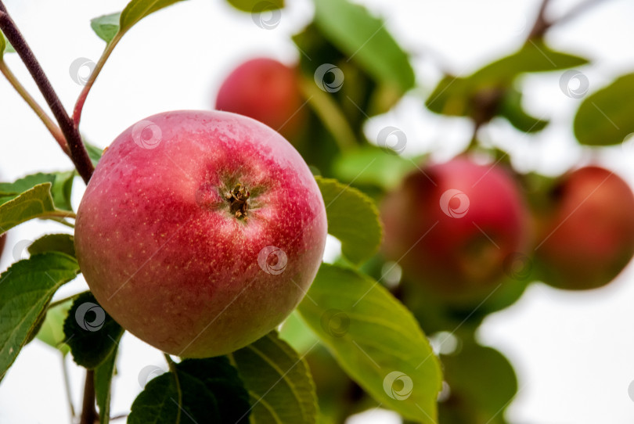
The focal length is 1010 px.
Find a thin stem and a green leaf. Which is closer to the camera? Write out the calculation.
Thin stem: at (92, 80), depth ≈ 28.1 cm
Green leaf: at (495, 77), depth ≈ 49.3 cm
Depths: 28.1 < 49.3
Closer to the camera: thin stem
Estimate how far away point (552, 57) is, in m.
0.458
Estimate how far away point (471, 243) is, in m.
0.486
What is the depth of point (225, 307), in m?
0.252
